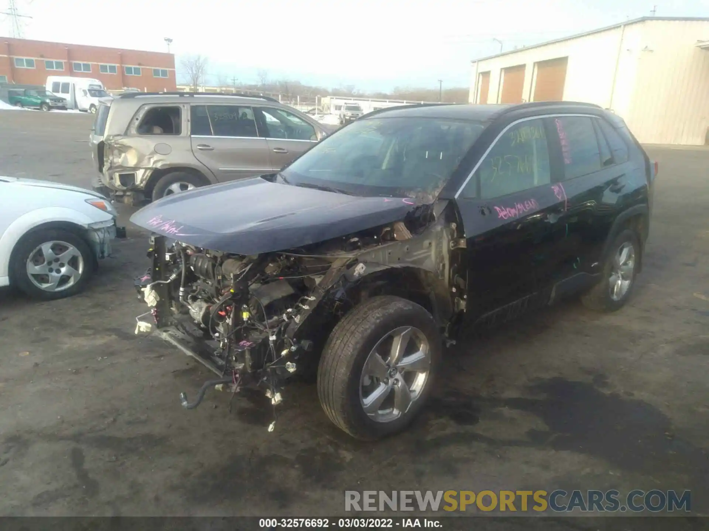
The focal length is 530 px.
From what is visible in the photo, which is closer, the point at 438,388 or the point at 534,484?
the point at 534,484

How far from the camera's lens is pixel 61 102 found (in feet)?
118

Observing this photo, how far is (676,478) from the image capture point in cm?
284

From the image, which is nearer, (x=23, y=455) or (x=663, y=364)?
(x=23, y=455)

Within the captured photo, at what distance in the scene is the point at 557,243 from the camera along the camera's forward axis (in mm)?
3979

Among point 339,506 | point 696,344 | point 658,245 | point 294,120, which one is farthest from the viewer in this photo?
point 294,120

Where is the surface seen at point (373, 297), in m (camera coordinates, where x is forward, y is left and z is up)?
(3.14, -0.11, -0.19)

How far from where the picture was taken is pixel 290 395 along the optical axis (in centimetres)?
359

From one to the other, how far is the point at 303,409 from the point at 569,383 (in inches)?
75.2

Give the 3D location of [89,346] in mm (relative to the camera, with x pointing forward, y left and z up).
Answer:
(4242, 2115, -644)

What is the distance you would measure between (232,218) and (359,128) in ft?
6.15

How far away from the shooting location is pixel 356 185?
3.66m

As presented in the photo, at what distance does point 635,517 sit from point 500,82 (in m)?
38.1

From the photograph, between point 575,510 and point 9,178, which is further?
point 9,178

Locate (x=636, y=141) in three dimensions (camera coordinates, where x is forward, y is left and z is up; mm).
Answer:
(5129, -2717, 1195)

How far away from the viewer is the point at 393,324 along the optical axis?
9.77 ft

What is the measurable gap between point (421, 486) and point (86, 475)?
5.78ft

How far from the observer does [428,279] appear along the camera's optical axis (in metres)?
3.35

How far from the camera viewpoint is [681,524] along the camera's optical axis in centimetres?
256

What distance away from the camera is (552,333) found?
4637 millimetres

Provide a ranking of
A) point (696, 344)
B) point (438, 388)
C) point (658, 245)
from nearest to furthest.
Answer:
point (438, 388) → point (696, 344) → point (658, 245)

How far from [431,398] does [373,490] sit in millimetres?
975

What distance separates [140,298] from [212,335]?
0.77 metres
